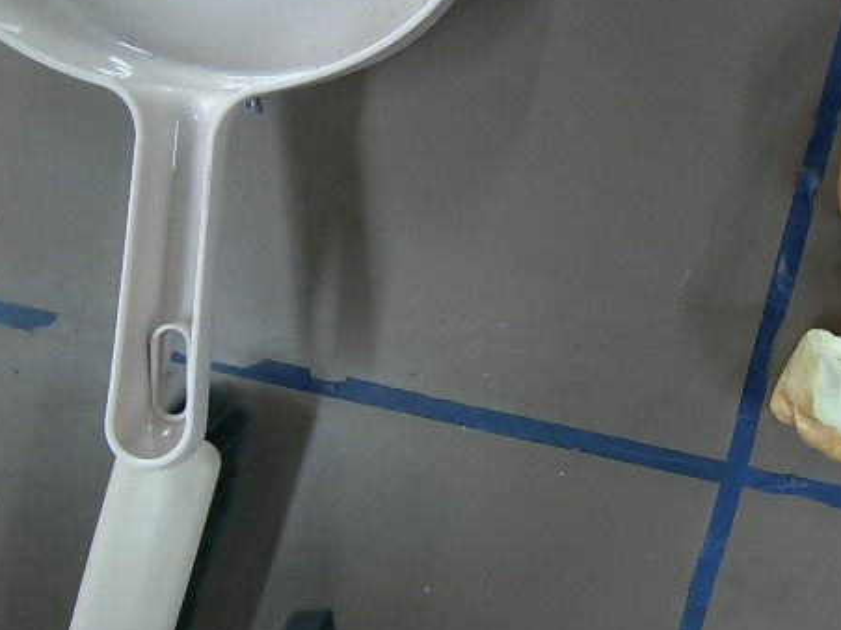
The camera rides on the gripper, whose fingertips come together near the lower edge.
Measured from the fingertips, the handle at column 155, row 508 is 236 mm away.
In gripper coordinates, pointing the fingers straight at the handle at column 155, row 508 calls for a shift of 159 mm to the left and 35 mm down.
